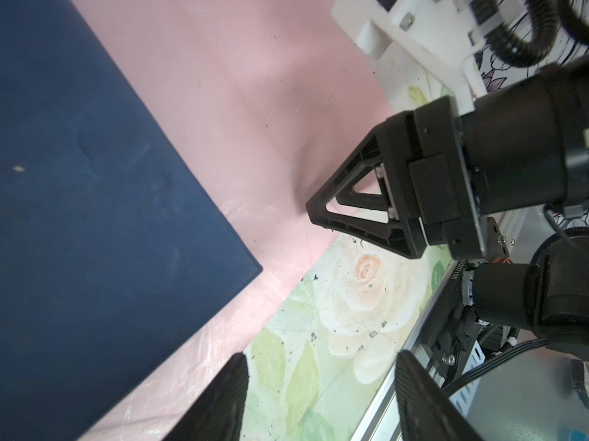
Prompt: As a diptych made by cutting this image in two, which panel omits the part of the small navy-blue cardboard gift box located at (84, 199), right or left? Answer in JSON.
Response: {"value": "right"}

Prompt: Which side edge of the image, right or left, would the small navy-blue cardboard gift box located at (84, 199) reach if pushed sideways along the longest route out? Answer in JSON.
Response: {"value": "right"}

